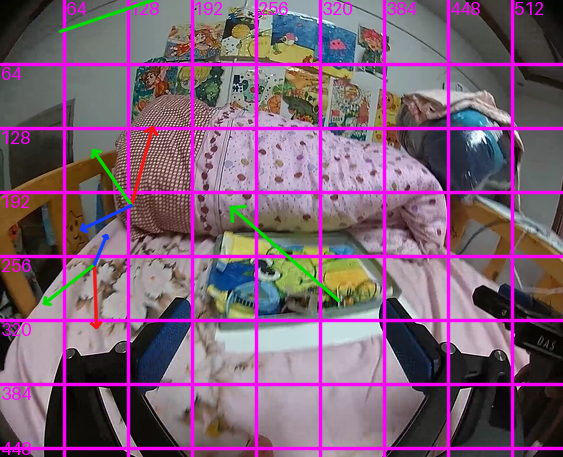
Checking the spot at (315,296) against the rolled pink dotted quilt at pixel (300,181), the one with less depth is the spot at (315,296).
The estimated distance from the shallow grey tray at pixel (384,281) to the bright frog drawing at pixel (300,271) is 0.191 meters.
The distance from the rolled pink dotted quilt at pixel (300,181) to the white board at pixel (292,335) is 0.317 meters.
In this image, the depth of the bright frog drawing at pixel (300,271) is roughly 0.473 meters.
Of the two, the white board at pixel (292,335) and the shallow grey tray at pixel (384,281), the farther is the shallow grey tray.
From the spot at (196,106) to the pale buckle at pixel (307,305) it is 0.606 meters.
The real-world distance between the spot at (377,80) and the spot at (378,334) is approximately 1.399 meters.
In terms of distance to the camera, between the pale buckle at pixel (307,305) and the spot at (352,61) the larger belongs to the spot at (352,61).
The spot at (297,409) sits 0.203 meters from the camera.
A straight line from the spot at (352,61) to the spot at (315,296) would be 1.322 meters long.
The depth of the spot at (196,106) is 0.552 meters.
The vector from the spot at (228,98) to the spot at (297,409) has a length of 1.219 meters.
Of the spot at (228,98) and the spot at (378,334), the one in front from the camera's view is the spot at (378,334).
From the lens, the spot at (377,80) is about 1.059 meters away.
